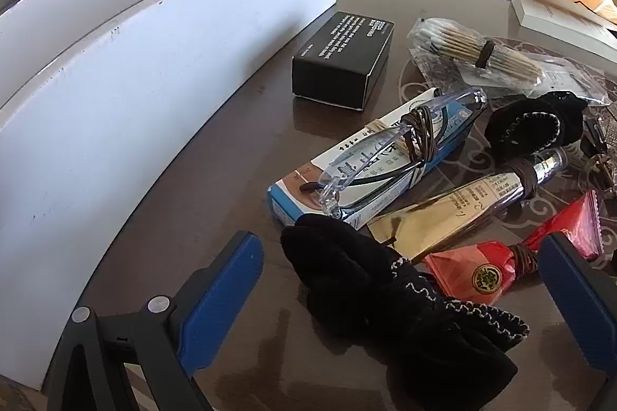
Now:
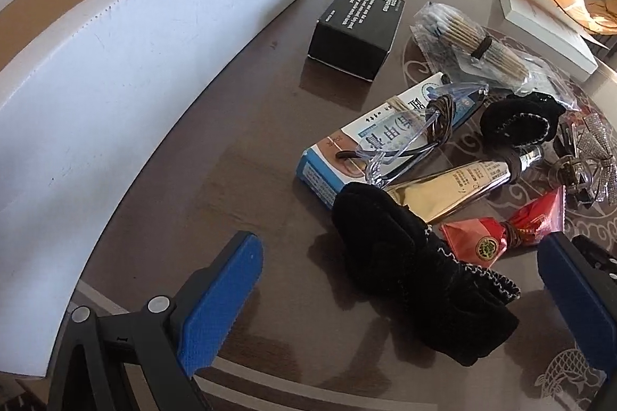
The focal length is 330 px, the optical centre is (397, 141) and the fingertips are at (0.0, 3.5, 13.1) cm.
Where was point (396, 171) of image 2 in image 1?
[367, 198]
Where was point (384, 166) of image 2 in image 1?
[345, 194]
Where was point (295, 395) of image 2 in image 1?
out of view
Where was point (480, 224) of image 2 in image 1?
[477, 251]
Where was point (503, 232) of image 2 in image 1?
[510, 256]
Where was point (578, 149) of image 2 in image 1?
[609, 145]
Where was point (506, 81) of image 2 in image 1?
[517, 86]
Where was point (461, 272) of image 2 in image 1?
[438, 311]
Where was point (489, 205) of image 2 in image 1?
[504, 227]
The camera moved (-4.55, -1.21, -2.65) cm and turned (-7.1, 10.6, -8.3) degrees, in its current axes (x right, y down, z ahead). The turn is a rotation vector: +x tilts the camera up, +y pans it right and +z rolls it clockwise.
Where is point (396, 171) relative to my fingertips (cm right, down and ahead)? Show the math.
Same point in image 1: (367, 198)
Lens distortion: small
With the camera's turn undone = (367, 198) rotated by (7.1, -10.6, 8.3) degrees = (299, 148)
Shift in x = 299 - 396 = -97 px
Pixels from centre = 299 - 397 = -98 px
Depth = (focal length × move right - pixels from centre × move ahead) / shift = (330 × (-4.55) - (-98) × (-2.65)) / (-97) = (-1501.5 - 259.7) / (-97) = -1761.2 / (-97) = 18.2 cm
Right of the camera = (x - centre x) × depth / focal length = (396 - 397) × 18.2 / 330 = -0.1 cm
Down from the camera = (y - centre y) × depth / focal length = (171 - 141) × 18.2 / 330 = 1.7 cm
From the fingertips = (right, down, depth) - fingertips = (-0.1, 1.7, 18.2) - (0.0, 3.5, 13.1) = (-0.1, -1.8, 5.1) cm
Between the fingers? no
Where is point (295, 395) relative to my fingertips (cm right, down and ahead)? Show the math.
Same point in image 1: out of view, so can't triangulate
Estimated depth ≈ 11.5 cm
Right of the camera ≈ -4.8 cm
Down from the camera ≈ 11.9 cm
From the fingertips = (right, down, depth) - fingertips = (-4.8, 11.9, 11.5) - (0.0, 3.5, 13.1) = (-4.8, 8.4, -1.6) cm
Between the fingers? no
